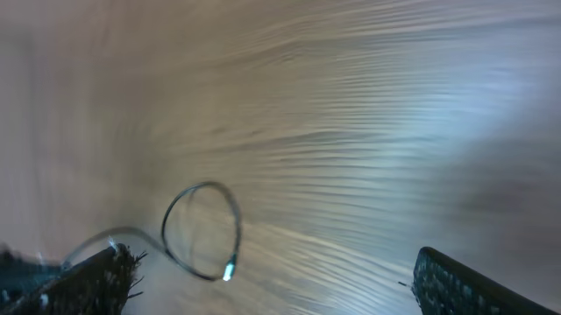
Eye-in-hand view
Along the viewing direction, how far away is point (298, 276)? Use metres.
0.338m or so.
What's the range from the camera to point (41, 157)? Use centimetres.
It's about 92.1cm away.
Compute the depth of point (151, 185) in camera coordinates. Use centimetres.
Maybe 52.3cm.
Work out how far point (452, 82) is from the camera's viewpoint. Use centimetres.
It's roughly 23.4cm from the lens.
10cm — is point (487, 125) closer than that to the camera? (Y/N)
N.
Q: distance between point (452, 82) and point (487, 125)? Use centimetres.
About 4.4cm.
